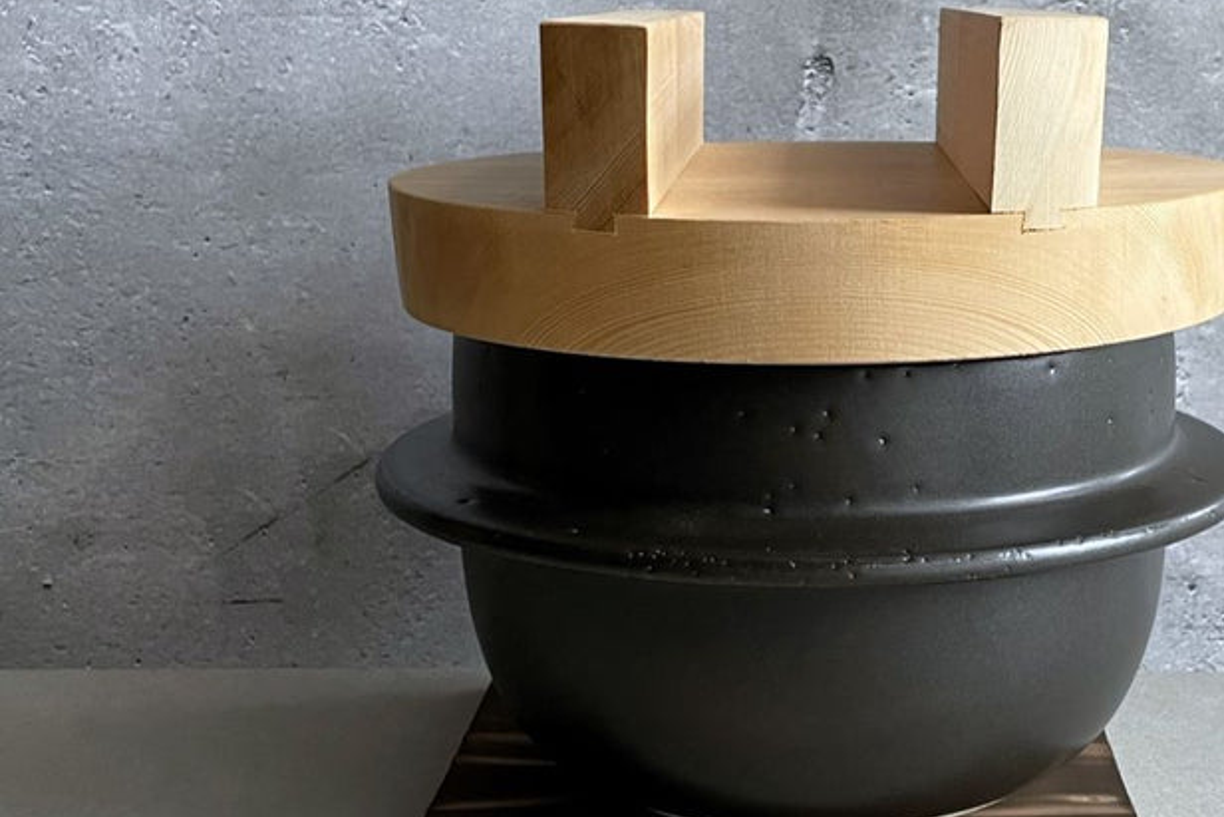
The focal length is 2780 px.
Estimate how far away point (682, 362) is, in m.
0.630
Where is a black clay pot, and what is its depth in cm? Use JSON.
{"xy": [813, 567], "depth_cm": 62.5}
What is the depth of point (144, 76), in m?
0.822
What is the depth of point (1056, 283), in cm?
62.8
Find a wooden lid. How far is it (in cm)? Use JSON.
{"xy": [819, 213], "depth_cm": 62.6}
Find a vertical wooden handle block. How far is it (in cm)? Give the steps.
Location: (1024, 108)
Opposite edges: (1002, 10), (1050, 223)
Apparent span = sqrt((1050 - 1002)**2 + (223 - 10)**2) = 218 px
Real span ~ 4.9 cm
Distance from the camera = focal length * real span / apparent span = 2780 * 4.9 / 218 = 62.5 cm
